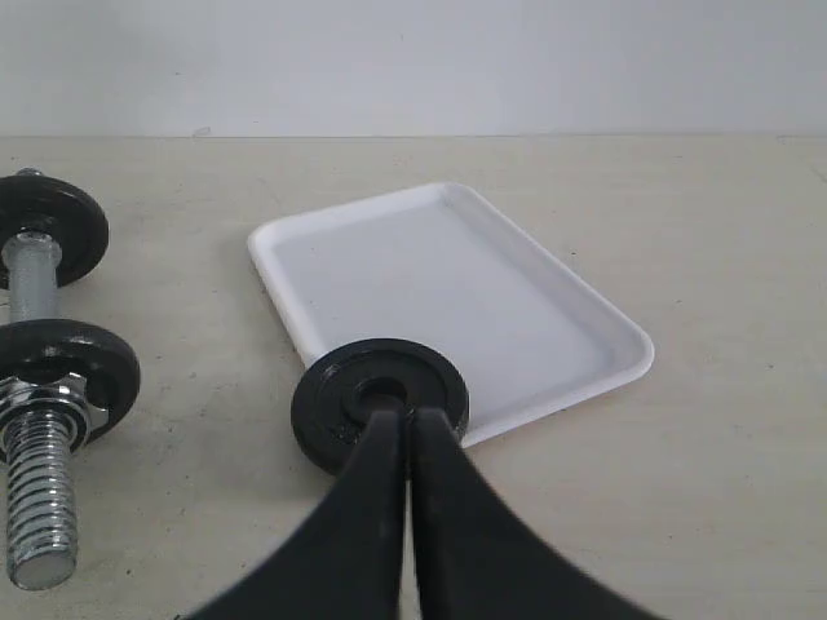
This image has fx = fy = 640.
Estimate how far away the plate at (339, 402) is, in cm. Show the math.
Actual size ~ 9.3 cm
Opposite edges: (292, 424), (458, 373)
Apparent size = sqrt((458 - 292)**2 + (424 - 373)**2) = 174 px
Distance = focal length * actual size / apparent size = 640 * 9.3 / 174 = 34.2 cm
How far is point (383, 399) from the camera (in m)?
0.340
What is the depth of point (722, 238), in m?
0.510
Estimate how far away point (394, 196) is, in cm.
54.5
